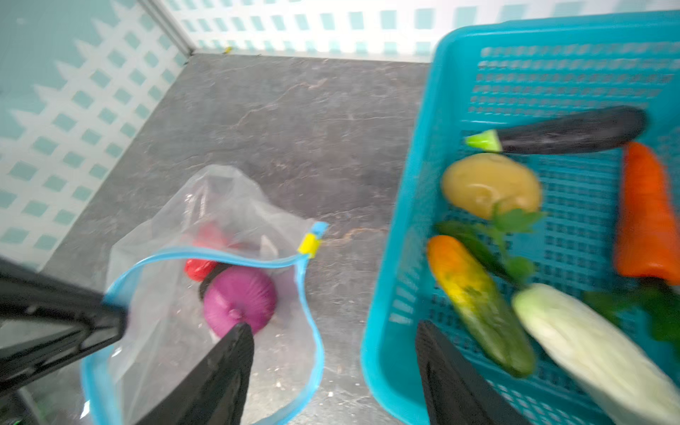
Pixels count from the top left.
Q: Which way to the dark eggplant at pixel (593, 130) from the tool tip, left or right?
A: Right.
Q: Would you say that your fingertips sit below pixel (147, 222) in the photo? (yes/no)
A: Yes.
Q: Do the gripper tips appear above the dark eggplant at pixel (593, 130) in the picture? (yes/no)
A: No.
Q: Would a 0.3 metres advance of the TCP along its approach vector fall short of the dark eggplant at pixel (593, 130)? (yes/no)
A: No.
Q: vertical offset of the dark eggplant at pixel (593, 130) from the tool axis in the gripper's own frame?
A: 0.039 metres up.
